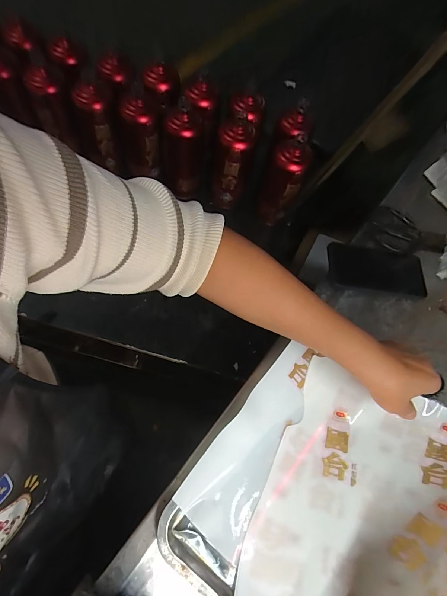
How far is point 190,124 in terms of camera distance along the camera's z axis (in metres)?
0.62

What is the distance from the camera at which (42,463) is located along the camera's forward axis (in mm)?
238

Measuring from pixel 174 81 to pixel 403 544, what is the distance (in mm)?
968

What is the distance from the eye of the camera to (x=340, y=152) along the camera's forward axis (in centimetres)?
94.6

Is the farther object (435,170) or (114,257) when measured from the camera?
(435,170)

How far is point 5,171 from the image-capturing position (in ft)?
0.51

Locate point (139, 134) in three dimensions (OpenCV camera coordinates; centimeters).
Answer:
(-17.8, -32.4, 65.0)

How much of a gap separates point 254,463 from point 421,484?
0.21 metres

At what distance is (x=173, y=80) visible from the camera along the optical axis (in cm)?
76.8

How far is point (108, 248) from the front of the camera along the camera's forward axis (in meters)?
0.21

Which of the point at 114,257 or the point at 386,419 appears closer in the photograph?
the point at 114,257

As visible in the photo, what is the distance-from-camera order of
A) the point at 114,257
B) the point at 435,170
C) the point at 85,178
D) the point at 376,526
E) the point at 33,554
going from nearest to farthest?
the point at 85,178, the point at 114,257, the point at 33,554, the point at 376,526, the point at 435,170

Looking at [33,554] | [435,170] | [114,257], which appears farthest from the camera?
[435,170]

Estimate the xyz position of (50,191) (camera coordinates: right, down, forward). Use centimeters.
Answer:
(-9.9, -5.7, 16.8)

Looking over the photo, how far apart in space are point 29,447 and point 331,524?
1.097 ft

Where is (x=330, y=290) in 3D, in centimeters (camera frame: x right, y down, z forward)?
(15.9, -0.3, 44.8)

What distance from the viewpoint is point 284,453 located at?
329mm

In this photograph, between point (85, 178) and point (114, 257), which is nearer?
point (85, 178)

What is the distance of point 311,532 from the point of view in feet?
0.95

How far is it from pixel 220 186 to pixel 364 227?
1.083ft

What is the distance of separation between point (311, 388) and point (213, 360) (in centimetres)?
20.9

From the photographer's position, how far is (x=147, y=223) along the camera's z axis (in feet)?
0.78

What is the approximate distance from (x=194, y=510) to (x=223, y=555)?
5.6 centimetres
